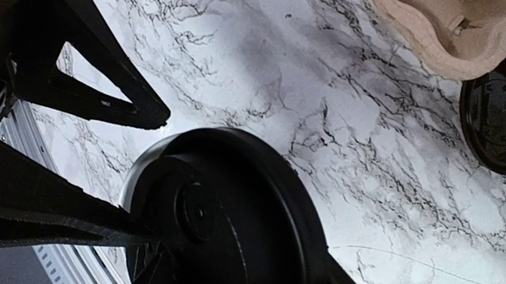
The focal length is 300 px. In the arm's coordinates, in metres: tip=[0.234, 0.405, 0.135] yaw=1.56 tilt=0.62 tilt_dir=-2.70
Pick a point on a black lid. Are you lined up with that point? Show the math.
Black lid: at (491, 97)
Spot straight below the gripper: (241, 267)
Error right in the image: about 0.158 m
Error up in the image: about 0.071 m
Image right, in the arm's axes = (cos(yaw), sin(yaw)) = (cos(1.56), sin(1.56)) = (0.011, 1.000)
Image up, in the arm's axes = (-sin(yaw), cos(yaw)) = (-1.000, 0.011)
Move = error right * image right + error up * image up = 0.158 * (0.011, 1.000) + 0.071 * (-1.000, 0.011) = (-0.069, 0.159) m
New position = tip + move = (0.234, 0.405) + (-0.069, 0.159) = (0.165, 0.564) m
Length of the move = sqrt((-0.069)^2 + 0.159^2) = 0.173 m
Lined up (within 0.02 m)? 0.173 >= 0.02, so no
